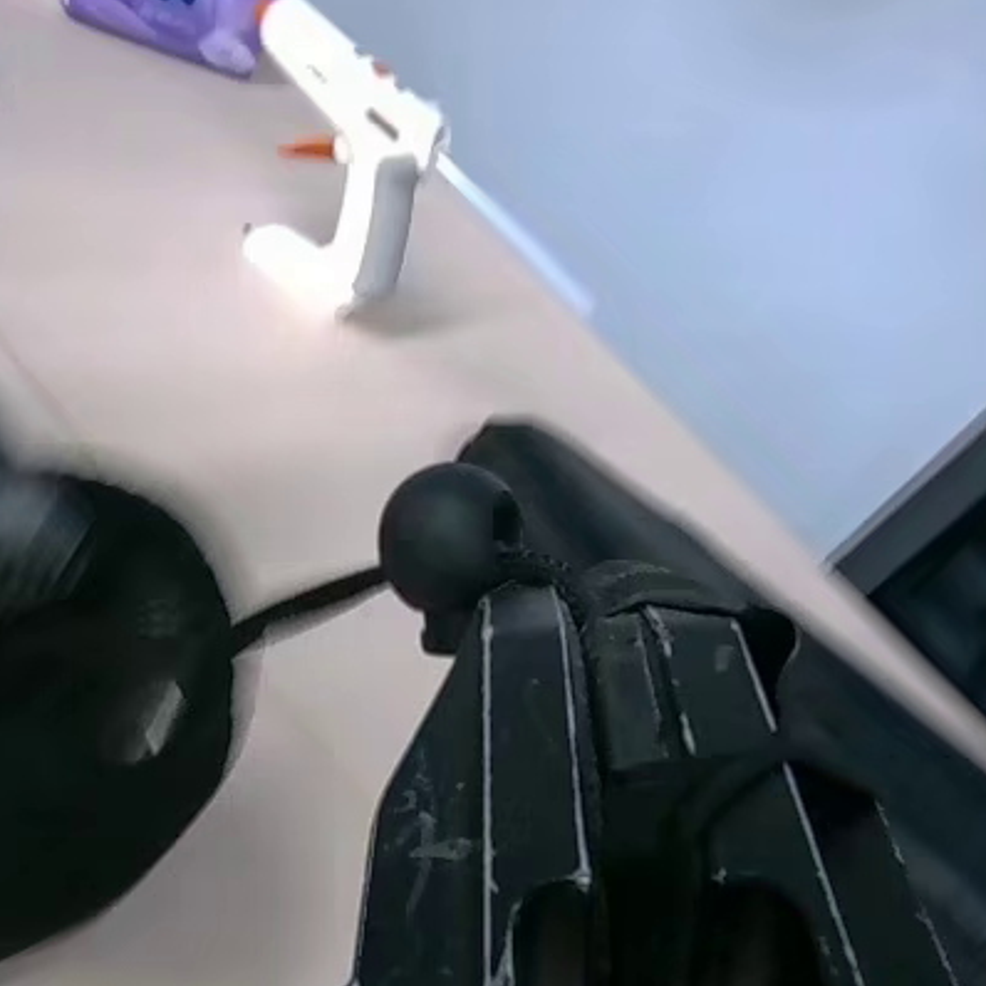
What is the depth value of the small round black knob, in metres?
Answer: 0.103 meters.
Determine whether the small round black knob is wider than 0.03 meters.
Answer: No.
